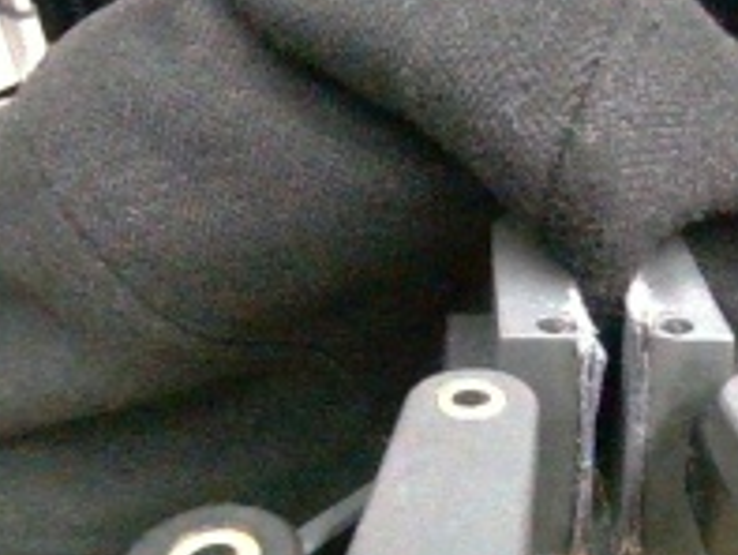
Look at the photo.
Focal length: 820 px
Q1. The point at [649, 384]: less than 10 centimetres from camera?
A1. Yes

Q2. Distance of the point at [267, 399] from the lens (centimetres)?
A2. 13.2 centimetres

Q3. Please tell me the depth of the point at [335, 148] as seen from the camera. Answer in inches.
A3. 3.8 inches

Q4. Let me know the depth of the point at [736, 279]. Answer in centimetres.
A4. 9.6 centimetres

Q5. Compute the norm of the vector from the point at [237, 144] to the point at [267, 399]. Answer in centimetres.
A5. 4.7 centimetres

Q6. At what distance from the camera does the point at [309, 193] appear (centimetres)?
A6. 9.8 centimetres

